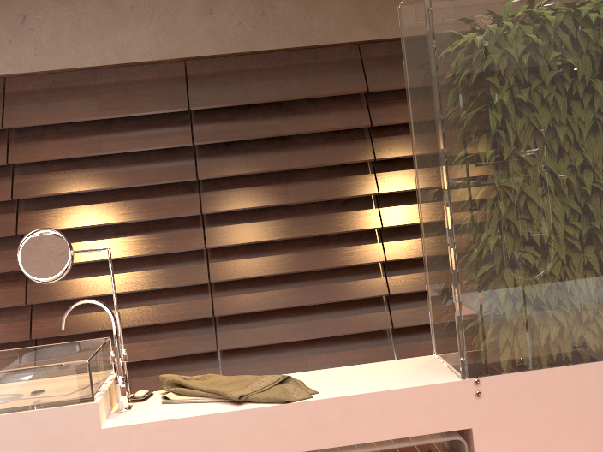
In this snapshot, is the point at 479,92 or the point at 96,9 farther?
the point at 96,9

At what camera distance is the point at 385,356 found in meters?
4.27

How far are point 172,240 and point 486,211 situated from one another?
2290 mm

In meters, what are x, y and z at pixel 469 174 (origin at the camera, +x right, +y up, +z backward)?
(0.50, 0.15, -2.25)

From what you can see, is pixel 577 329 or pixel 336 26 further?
pixel 336 26

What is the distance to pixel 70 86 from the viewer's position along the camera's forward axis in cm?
417

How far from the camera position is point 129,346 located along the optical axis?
4189mm

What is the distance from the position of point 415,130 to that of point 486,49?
14.9 inches

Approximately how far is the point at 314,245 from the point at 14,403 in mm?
2294

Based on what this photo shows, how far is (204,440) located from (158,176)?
216 cm

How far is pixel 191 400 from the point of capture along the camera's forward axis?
2370 millimetres

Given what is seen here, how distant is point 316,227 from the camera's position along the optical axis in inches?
166

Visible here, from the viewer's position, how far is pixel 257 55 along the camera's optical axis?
427 centimetres

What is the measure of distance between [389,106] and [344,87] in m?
0.28

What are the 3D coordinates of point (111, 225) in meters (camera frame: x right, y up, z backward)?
(-1.04, 0.00, -4.20)

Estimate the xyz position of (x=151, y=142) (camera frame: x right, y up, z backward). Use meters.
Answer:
(-0.81, 0.45, -4.12)

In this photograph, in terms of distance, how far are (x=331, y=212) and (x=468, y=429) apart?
81.7 inches

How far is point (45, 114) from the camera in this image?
4081 mm

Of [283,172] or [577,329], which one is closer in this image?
[577,329]

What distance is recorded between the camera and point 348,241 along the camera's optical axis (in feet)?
14.0

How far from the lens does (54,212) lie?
13.6 feet
